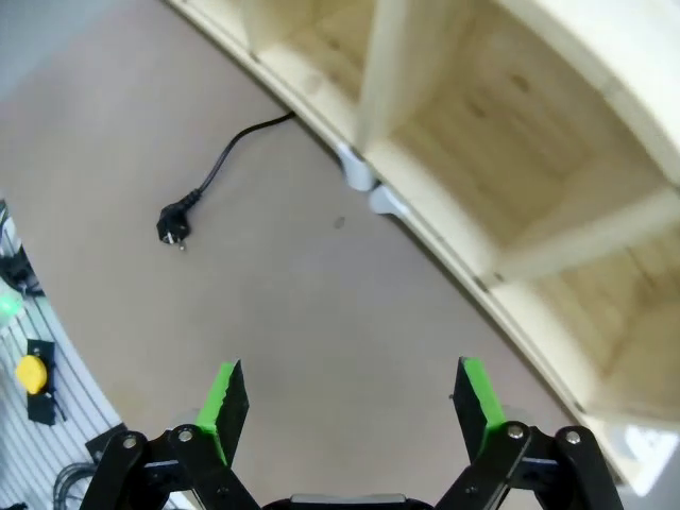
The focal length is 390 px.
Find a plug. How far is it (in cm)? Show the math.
Position in the image: (173, 227)
Endpoints: (167, 244), (184, 196)
Size in the image = sqrt((184 - 167)^2 + (244 - 196)^2) = 51 px
Actual size ≈ 5.8 cm
Distance from the camera = focal length * actual size / size in the image = 390 * 5.8 / 51 = 44.4 cm
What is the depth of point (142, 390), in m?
0.390
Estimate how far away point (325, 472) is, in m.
0.387
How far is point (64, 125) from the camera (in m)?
0.450
